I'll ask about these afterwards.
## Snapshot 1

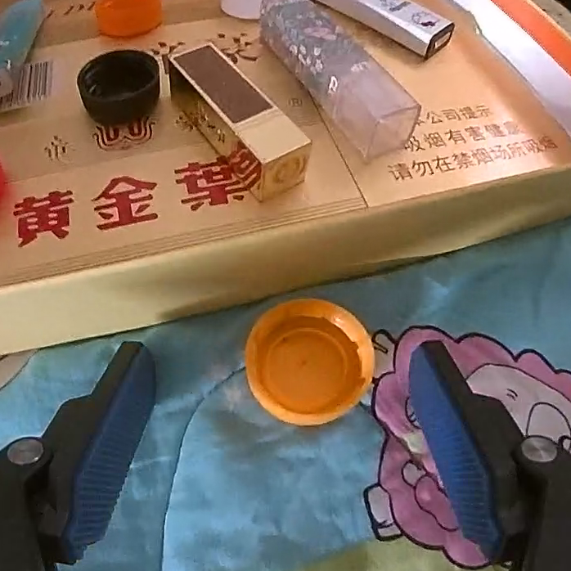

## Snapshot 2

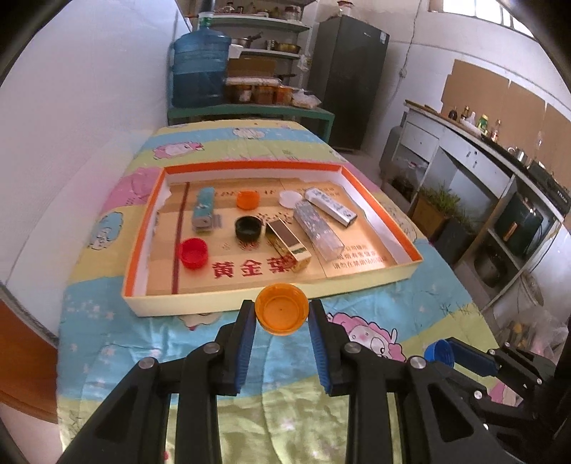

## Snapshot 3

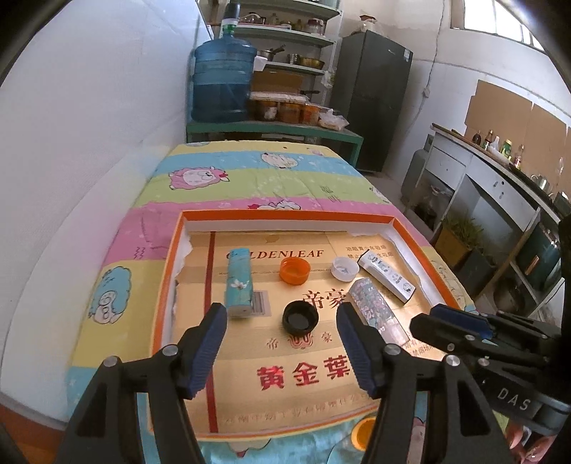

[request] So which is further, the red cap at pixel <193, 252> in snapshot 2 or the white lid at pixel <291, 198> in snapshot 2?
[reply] Out of the red cap at pixel <193, 252> in snapshot 2 and the white lid at pixel <291, 198> in snapshot 2, the one further from the camera is the white lid.
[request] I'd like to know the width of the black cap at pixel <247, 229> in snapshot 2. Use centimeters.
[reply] A grasp on the black cap at pixel <247, 229> in snapshot 2 requires a jaw opening of about 2.8cm.
